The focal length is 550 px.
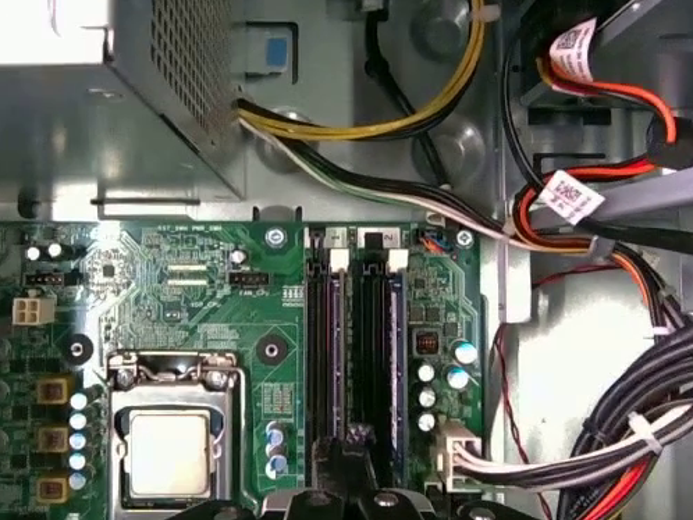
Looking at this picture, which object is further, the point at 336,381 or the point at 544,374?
the point at 544,374

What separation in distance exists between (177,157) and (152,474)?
12.9cm

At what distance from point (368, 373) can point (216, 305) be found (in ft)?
0.206

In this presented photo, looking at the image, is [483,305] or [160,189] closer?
[160,189]

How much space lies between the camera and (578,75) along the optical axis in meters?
0.163

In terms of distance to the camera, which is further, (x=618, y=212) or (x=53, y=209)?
(x=53, y=209)

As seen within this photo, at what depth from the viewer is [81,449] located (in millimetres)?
203

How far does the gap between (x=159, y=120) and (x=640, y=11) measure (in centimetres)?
12.4

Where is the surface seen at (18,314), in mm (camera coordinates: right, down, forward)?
(-121, 20, 195)

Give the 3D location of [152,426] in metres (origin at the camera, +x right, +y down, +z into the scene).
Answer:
(-0.072, 0.062, 0.201)

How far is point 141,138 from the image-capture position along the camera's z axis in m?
0.113

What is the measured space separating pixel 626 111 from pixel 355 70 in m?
0.111

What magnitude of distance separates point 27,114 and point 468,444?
0.165 meters

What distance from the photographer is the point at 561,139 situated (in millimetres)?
224

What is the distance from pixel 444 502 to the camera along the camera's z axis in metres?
0.199

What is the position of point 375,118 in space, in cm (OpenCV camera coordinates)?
(1.1, -5.8, 22.4)

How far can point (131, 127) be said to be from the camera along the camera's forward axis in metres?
0.104

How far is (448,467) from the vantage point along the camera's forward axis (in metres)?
0.190

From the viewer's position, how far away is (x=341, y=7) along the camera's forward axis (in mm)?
225

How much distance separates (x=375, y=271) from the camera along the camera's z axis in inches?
8.00

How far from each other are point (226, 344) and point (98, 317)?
51mm

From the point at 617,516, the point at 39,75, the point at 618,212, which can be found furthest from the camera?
the point at 617,516

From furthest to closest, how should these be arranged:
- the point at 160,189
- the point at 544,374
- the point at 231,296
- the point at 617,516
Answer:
the point at 544,374
the point at 231,296
the point at 160,189
the point at 617,516
